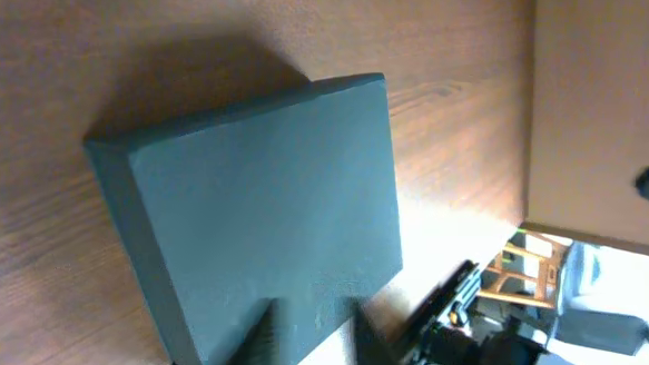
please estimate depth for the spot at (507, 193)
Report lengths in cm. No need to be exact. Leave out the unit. 78
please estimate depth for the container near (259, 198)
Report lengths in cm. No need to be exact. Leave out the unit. 21
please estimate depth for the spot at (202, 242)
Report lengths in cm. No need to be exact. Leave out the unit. 19
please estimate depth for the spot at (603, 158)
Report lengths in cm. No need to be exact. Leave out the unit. 79
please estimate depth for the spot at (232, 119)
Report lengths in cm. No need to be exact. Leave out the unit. 20
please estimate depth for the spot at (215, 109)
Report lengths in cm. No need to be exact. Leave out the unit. 25
